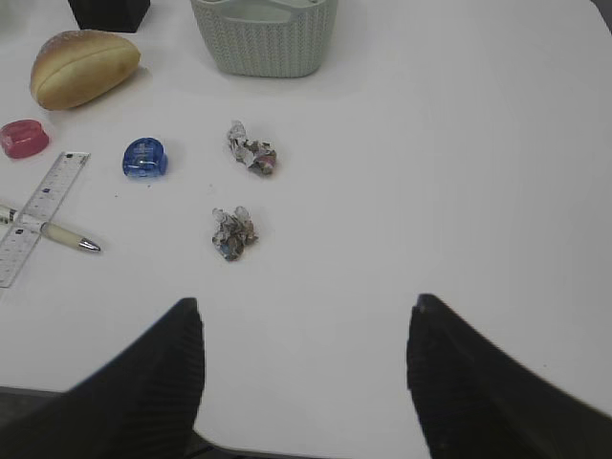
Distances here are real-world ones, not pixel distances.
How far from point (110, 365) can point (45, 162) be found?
0.438 m

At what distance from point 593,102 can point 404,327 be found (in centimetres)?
34.5

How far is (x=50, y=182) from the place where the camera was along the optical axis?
0.437 m

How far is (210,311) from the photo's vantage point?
36.4cm

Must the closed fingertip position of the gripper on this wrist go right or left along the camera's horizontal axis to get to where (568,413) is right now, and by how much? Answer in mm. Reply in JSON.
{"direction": "right", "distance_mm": 39}

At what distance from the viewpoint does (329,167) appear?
45.4cm

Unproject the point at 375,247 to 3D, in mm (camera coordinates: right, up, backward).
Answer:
(57, -31, -399)

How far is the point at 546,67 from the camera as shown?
1.788ft

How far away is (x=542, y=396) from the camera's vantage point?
7.4 centimetres

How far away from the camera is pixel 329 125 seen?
1.607ft

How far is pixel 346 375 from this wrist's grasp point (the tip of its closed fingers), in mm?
234

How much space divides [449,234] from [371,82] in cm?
21.4

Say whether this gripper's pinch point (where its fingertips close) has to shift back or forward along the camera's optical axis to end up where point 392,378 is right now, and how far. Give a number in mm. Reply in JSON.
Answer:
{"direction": "forward", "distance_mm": 213}

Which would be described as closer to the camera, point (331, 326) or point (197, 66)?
point (331, 326)

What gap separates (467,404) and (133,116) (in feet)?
1.592

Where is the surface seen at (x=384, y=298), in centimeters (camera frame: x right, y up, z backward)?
(6.1, -6.9, -37.0)

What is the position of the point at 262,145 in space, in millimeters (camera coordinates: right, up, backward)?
(-44, 63, -453)

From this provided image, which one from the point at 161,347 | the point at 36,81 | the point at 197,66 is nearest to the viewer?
the point at 161,347

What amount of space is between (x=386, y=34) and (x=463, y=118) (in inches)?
6.57

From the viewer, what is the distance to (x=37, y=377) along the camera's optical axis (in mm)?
335

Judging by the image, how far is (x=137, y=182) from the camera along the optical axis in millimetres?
443

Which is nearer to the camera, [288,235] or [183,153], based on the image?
[288,235]

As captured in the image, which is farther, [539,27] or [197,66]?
[539,27]

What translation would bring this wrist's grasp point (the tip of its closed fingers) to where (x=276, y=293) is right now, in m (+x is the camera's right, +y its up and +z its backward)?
(-0.024, -0.040, -0.252)

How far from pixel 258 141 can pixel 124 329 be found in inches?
8.62

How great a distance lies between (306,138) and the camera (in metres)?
0.479

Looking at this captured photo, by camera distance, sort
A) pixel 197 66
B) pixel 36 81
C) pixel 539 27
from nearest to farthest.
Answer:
1. pixel 36 81
2. pixel 197 66
3. pixel 539 27
